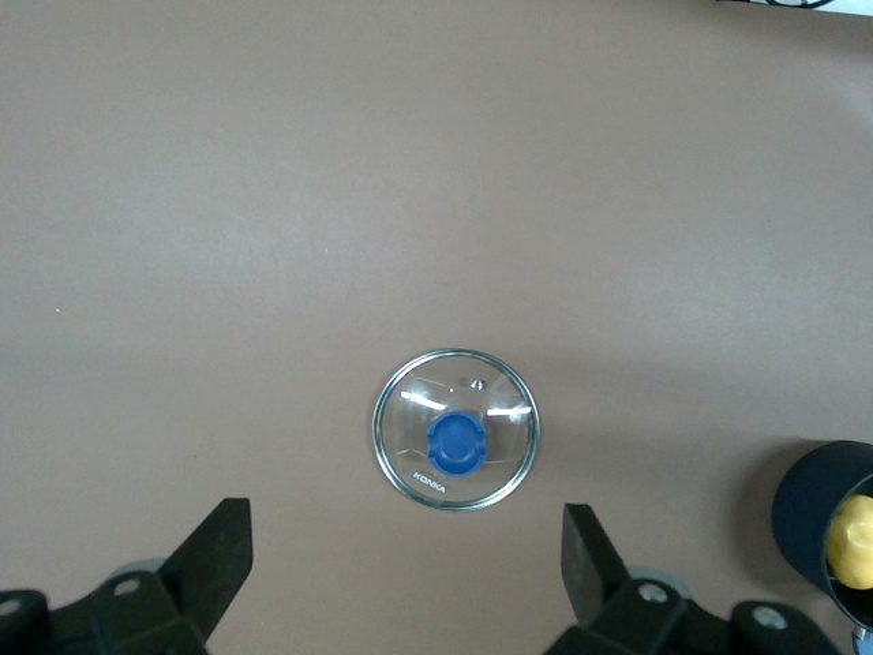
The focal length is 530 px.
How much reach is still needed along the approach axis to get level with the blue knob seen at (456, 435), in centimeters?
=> around 33.3 cm
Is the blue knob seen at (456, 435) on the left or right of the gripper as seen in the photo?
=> right
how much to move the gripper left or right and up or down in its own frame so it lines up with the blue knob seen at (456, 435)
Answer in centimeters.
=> right 2.4 cm; down 6.4 cm
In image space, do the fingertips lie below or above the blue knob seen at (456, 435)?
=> below
